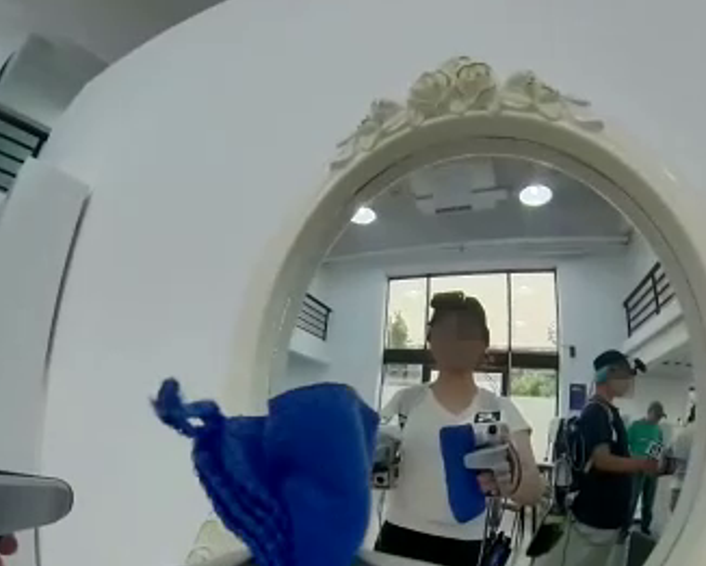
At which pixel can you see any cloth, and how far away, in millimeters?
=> [295, 536], 66 mm
